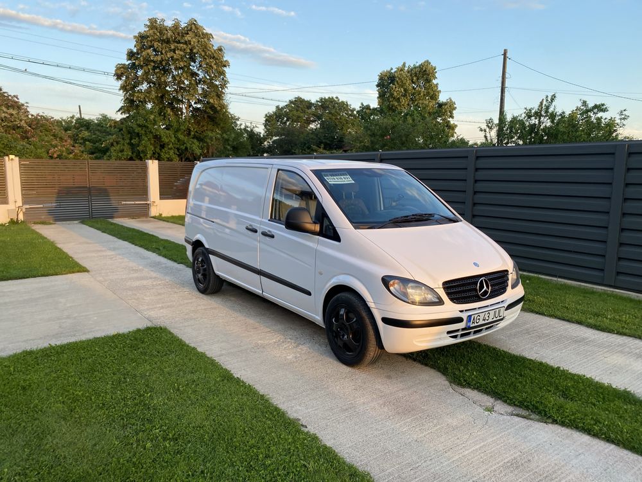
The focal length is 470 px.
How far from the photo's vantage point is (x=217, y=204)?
20.7 feet

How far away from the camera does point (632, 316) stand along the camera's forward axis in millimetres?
5562

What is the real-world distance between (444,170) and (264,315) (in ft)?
15.8

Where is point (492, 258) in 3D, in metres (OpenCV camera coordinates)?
(1.57, 0.16, 4.31)

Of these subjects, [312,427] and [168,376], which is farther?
[168,376]

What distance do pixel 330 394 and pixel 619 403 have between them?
218 cm

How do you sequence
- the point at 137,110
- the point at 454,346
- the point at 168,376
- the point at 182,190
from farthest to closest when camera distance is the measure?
the point at 137,110 > the point at 182,190 > the point at 454,346 > the point at 168,376

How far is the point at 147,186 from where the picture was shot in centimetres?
1780

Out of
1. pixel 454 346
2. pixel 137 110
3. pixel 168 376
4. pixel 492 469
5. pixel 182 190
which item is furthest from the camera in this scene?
pixel 137 110

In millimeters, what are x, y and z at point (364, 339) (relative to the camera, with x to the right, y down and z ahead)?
(368, 838, 4004)

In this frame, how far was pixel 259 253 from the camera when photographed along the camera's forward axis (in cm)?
531

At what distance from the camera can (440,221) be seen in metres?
4.85

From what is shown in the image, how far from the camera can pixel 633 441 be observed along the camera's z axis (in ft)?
10.0

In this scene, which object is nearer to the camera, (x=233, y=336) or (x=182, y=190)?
(x=233, y=336)

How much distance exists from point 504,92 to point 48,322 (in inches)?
1049

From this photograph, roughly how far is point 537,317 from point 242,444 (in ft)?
13.6

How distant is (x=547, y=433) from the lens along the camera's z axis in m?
3.22

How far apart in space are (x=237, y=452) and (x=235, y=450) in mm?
27

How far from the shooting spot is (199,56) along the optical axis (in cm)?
3017

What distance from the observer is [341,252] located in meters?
4.22

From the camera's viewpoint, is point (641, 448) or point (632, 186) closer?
point (641, 448)

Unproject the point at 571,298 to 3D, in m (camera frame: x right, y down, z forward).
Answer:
(3.38, 0.77, 6.35)

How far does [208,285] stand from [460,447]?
4.35 meters
